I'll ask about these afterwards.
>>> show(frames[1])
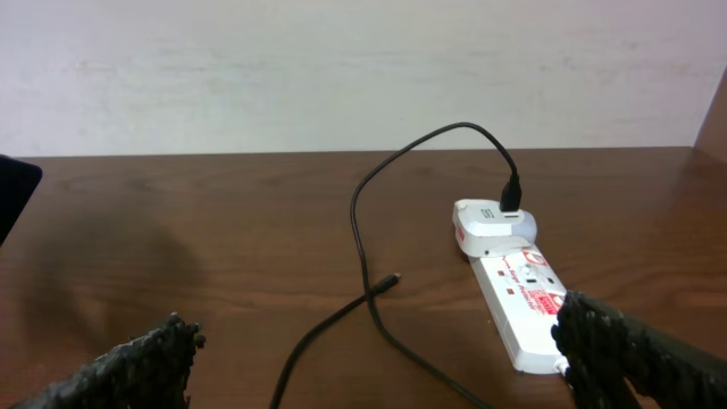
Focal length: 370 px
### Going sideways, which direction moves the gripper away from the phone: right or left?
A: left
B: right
B: right

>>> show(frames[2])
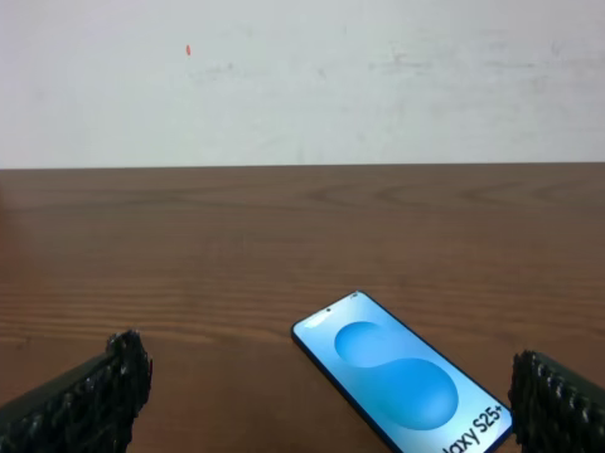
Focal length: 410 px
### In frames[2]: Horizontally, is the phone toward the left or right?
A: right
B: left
A: right

